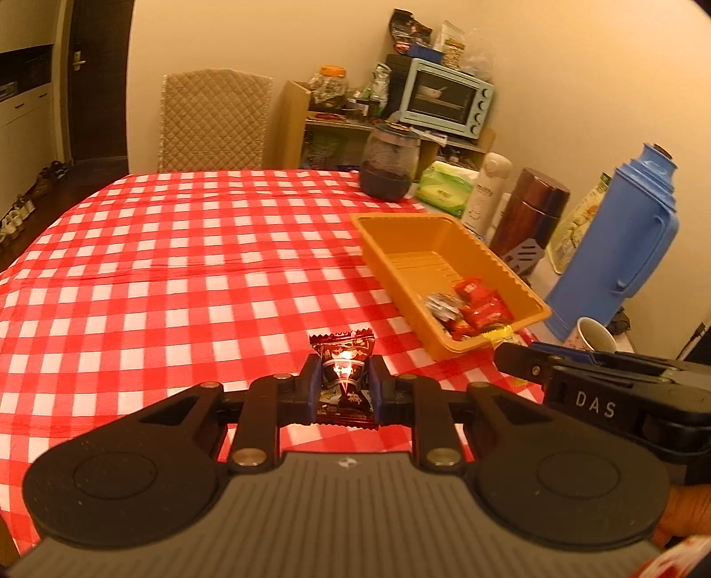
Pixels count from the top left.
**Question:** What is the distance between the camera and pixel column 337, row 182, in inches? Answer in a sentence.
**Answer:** In camera coordinates, pixel column 337, row 182 has a depth of 30.1 inches.

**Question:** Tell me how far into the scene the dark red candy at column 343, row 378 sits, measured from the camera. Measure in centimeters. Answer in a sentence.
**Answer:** Measured from the camera, the dark red candy at column 343, row 378 is 14.3 centimeters away.

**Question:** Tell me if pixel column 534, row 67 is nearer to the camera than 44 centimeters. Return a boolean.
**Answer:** false

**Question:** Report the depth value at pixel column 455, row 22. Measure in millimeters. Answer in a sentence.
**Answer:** Relative to the camera, pixel column 455, row 22 sits at a depth of 1252 millimeters.

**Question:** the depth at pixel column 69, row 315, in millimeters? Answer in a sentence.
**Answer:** The distance between the lens and pixel column 69, row 315 is 309 millimeters.

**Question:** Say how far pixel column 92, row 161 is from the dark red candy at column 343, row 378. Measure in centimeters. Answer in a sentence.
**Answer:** The actual distance between pixel column 92, row 161 and the dark red candy at column 343, row 378 is close to 343.2 centimeters.

